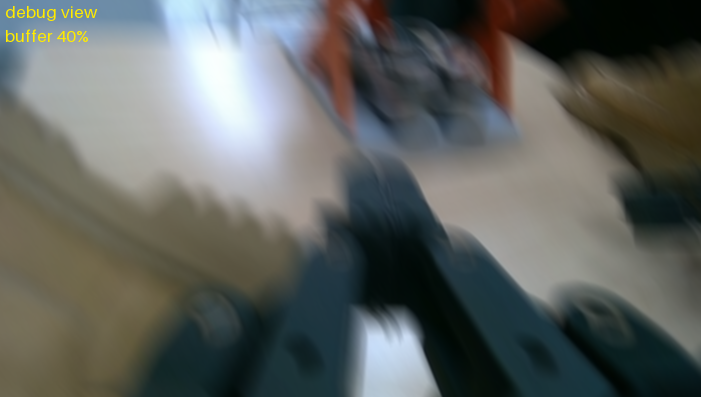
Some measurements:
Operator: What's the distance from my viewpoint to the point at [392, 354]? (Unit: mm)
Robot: 217 mm
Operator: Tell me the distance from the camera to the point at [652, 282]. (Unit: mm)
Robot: 311 mm
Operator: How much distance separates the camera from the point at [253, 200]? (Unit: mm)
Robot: 283 mm
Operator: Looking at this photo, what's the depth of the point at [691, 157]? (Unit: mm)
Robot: 395 mm
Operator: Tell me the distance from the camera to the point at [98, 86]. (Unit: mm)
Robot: 347 mm
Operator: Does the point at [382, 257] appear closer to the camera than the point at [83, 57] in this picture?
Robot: Yes
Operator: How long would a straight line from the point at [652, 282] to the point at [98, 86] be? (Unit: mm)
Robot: 542 mm
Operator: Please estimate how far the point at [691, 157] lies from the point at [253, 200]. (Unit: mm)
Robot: 470 mm
